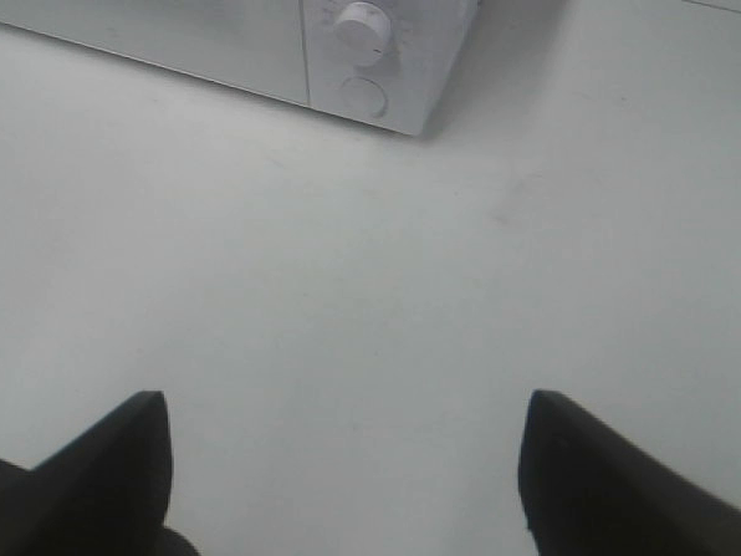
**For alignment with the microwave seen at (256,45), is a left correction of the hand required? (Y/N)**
Y.

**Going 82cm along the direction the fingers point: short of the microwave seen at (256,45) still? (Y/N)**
N.

